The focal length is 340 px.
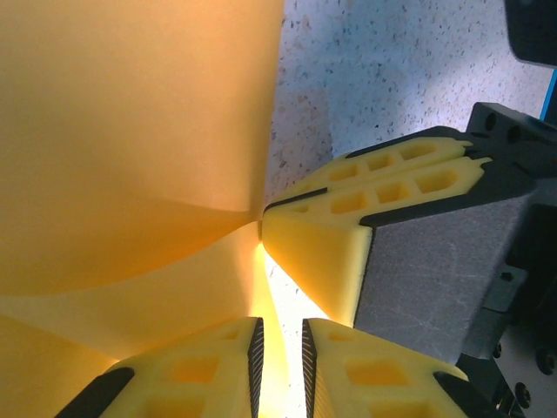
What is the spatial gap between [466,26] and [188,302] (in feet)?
0.698

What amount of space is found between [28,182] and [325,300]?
0.078m

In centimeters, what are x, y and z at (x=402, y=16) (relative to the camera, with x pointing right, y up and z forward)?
(5.4, 8.4, 14.6)

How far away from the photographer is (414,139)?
0.380 ft

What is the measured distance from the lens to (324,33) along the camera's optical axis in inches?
4.57

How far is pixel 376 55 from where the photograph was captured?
141 millimetres

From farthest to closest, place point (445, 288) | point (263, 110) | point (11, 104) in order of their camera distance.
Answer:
point (263, 110), point (445, 288), point (11, 104)

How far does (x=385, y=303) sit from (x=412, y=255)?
0.66 inches

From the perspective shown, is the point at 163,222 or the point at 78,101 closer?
the point at 78,101

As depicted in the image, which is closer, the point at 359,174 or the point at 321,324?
the point at 321,324

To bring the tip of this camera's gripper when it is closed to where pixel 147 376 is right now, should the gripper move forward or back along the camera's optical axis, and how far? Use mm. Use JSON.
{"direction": "back", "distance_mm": 32}

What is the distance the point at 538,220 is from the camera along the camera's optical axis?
0.287 feet

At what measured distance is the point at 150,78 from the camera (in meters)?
0.080

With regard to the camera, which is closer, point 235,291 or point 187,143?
point 187,143

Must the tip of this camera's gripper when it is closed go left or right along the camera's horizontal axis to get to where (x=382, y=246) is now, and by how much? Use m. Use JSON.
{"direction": "right", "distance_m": 0.024}

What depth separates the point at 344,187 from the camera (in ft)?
0.341

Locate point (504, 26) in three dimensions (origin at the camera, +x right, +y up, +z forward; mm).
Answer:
(161, 130, 239)

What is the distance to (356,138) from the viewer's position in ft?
0.489

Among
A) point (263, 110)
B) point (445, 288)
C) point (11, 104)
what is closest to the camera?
point (11, 104)

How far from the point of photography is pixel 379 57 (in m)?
0.144

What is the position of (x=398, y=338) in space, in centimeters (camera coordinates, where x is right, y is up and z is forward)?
(3.4, -3.7, 9.7)

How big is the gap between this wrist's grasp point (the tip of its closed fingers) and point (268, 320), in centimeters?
5.1

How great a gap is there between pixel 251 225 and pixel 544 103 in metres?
0.494

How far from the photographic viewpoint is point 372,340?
7.4cm

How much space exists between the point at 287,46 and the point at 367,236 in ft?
0.216

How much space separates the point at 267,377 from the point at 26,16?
6.04 inches

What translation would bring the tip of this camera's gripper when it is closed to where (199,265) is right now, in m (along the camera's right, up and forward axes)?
(-0.026, 0.016, 0.015)
